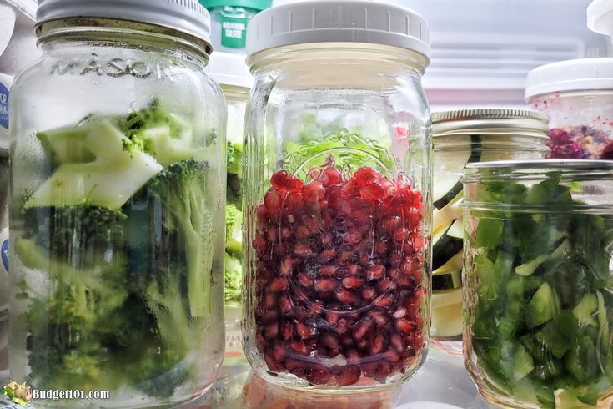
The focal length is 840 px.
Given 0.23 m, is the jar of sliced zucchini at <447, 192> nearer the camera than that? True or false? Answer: false
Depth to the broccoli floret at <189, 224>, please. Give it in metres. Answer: around 0.454 m
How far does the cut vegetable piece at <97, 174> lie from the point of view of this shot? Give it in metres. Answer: around 0.431 m
